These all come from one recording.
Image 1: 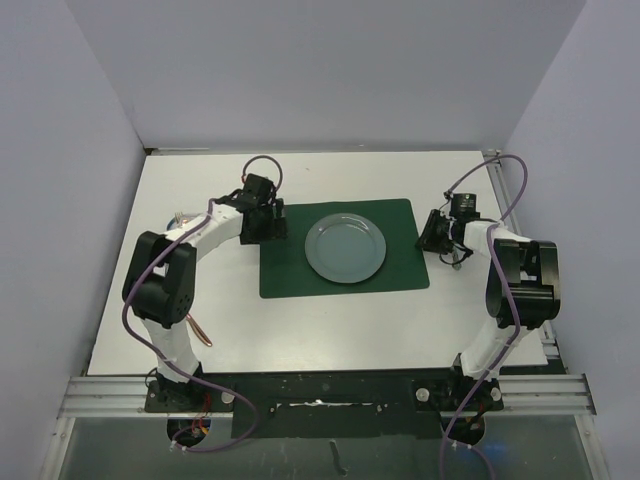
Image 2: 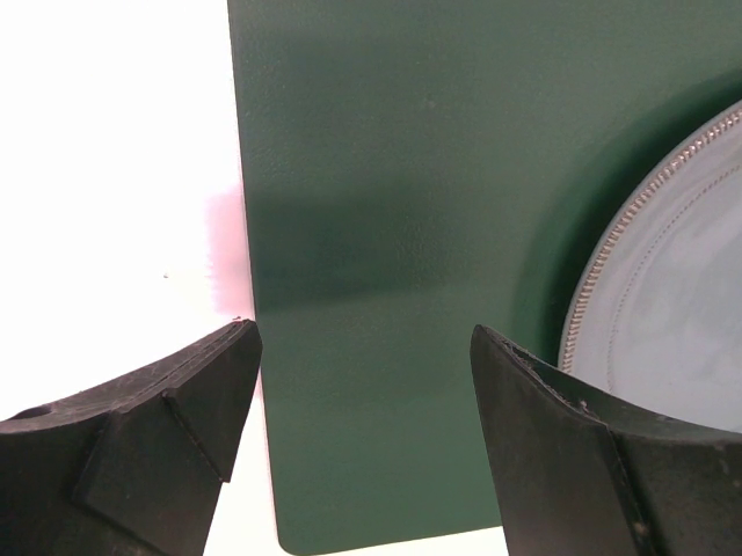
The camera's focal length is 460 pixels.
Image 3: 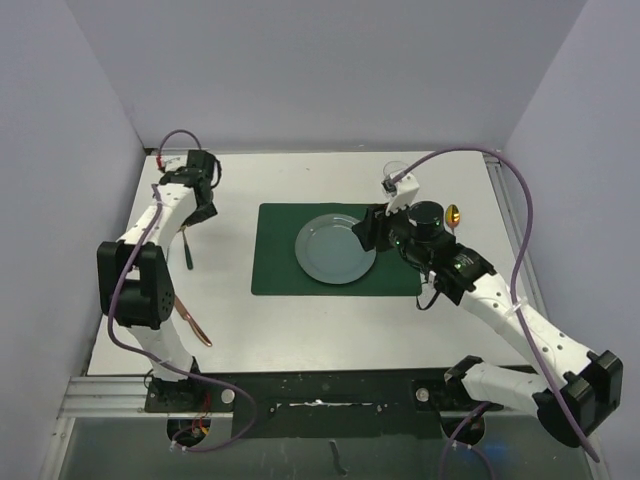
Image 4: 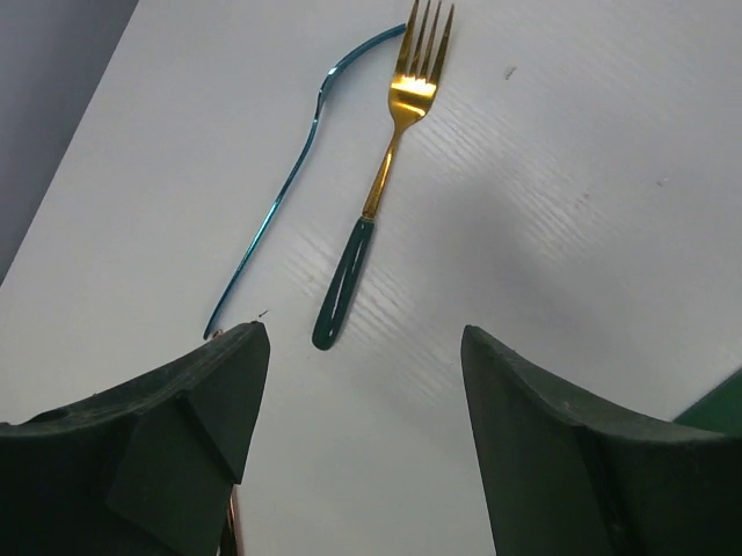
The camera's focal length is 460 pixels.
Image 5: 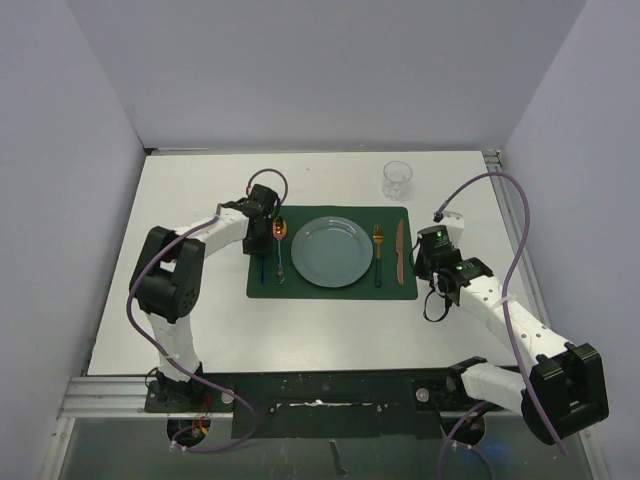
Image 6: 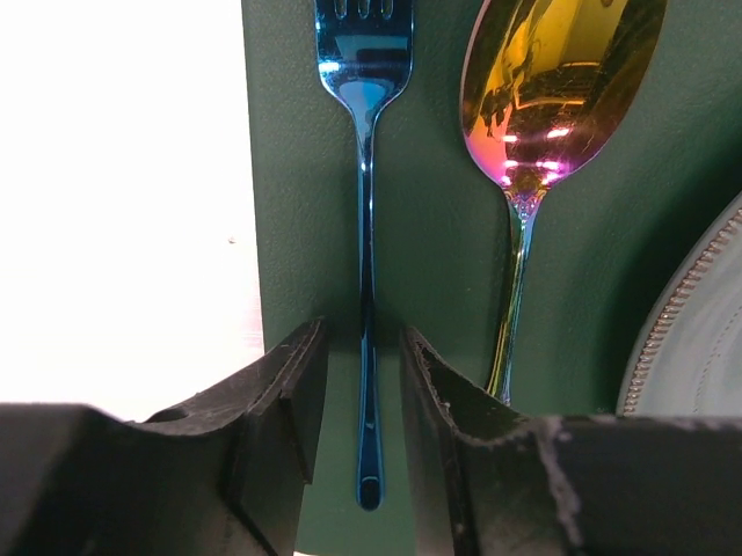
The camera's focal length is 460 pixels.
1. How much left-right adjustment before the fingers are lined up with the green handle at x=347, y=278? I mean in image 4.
left 0.013m
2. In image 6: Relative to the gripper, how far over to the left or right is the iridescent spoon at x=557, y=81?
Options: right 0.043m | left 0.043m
right 0.043m
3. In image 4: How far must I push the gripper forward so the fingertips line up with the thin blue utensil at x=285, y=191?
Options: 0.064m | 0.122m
0.122m
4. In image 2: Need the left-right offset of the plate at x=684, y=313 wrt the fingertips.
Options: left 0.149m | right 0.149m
right 0.149m
